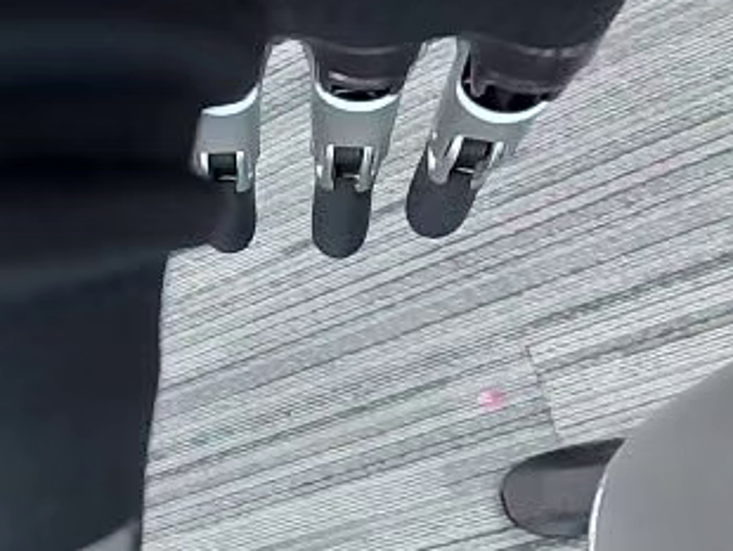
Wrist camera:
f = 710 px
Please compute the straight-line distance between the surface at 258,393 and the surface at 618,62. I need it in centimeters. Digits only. 39.8
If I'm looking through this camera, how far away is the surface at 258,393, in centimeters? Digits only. 64.3
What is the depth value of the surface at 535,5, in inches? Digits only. 3.4
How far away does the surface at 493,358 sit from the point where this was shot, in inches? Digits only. 24.4
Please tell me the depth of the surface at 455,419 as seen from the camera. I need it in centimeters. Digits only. 61.4
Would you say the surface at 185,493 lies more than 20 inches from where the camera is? Yep.
